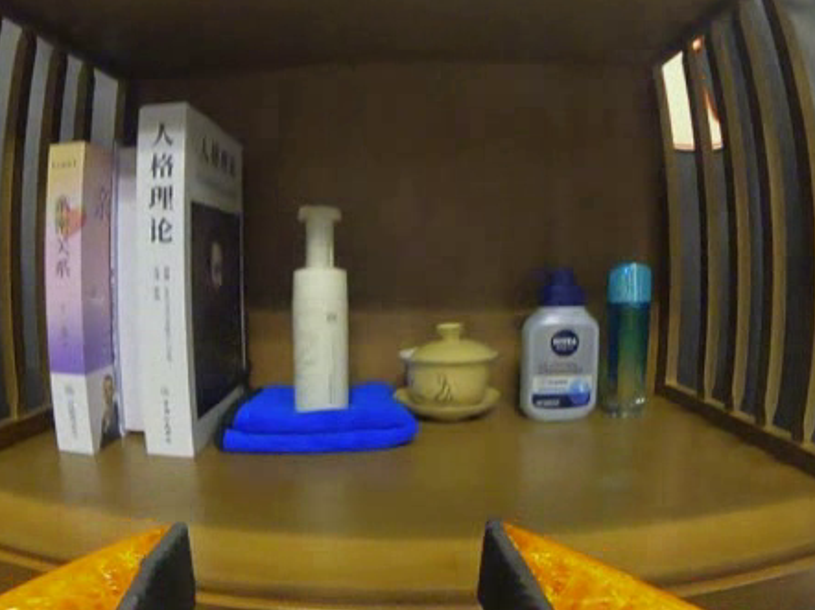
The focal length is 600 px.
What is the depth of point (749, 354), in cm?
38.0
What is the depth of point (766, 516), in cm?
23.7
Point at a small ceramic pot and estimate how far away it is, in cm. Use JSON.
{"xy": [448, 365], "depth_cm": 45.0}
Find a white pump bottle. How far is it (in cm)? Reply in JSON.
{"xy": [316, 301], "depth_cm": 45.1}
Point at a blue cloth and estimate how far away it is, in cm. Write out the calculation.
Location: (375, 424)
Edges: (230, 422), (412, 415)
Size in the image = √((412 − 230)² + (422 − 415)²) = 182 px
Actual size ≈ 12.3 cm
Depth = focal length × actual size ÷ size in the image = 600 × 12.3 ÷ 182 = 40.5 cm
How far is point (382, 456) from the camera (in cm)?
38.1
